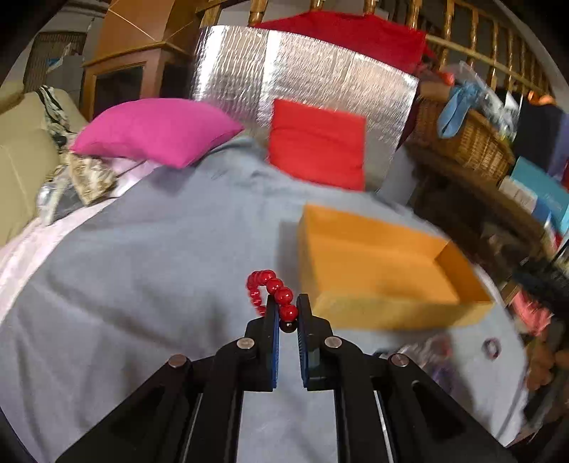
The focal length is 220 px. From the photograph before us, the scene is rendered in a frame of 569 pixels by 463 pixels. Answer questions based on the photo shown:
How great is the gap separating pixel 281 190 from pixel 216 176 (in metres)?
0.164

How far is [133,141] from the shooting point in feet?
1.052

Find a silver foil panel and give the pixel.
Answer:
(302, 74)

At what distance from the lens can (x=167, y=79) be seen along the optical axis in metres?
0.605

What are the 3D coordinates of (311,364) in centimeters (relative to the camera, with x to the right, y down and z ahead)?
(0.9, 4.2, 6.8)

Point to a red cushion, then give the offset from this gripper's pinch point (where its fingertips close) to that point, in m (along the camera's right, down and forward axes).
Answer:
(316,146), offset (0.122, -0.410, 0.637)

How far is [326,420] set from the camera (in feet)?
0.496

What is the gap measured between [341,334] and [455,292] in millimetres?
310

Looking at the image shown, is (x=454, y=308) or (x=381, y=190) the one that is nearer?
(x=454, y=308)

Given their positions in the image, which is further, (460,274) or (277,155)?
(277,155)

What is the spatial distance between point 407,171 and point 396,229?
2.720ft

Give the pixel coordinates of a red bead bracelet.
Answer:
[274,289]

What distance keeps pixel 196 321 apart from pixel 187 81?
3.213ft

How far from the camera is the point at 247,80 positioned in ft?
2.371

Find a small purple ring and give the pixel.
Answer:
(492,347)

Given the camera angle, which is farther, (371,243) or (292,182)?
(292,182)

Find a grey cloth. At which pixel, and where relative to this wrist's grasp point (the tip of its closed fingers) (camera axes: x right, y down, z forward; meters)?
[142,285], offset (-0.177, 0.015, 0.096)

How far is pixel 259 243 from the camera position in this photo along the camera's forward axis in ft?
1.151

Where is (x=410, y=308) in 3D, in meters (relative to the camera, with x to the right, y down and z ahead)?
(0.150, 0.076, 0.222)

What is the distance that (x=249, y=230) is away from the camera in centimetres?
37.3

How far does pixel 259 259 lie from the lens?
32.0 cm

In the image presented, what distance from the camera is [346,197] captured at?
64.2 centimetres

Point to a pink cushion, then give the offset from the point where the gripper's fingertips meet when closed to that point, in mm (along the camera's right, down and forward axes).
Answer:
(156, 131), offset (-250, -255, 200)
